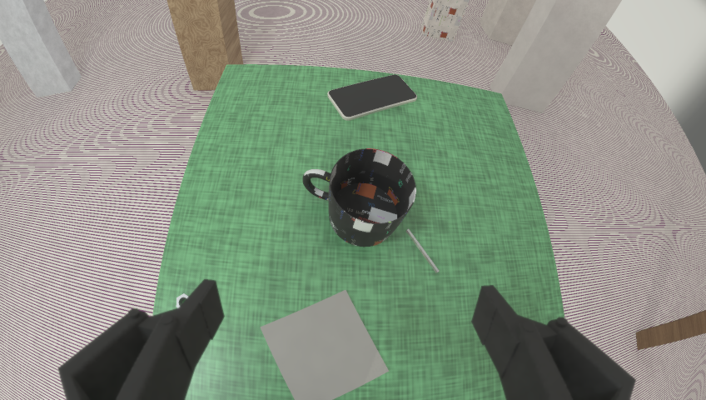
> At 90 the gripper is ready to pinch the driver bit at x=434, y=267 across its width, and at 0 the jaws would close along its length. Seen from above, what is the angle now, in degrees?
About 56 degrees
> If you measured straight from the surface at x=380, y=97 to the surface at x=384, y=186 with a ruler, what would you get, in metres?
About 0.181 m
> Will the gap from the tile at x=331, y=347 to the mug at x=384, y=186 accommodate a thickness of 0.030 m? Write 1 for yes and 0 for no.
1
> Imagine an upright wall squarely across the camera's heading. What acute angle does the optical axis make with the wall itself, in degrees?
About 29 degrees
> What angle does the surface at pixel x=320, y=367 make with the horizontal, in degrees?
About 0 degrees
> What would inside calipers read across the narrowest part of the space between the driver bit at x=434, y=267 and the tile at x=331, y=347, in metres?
About 0.107 m
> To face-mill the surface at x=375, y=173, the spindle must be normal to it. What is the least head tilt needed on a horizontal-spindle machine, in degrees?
About 3 degrees
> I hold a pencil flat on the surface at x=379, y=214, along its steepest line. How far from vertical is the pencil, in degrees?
About 90 degrees
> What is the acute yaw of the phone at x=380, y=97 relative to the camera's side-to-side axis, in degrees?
About 29 degrees
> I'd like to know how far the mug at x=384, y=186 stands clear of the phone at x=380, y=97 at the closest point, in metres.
About 0.117 m
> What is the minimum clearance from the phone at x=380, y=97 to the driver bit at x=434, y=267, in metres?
About 0.197 m
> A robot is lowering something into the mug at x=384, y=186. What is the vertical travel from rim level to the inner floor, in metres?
About 0.072 m
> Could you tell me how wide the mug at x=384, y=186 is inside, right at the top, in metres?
About 0.093 m
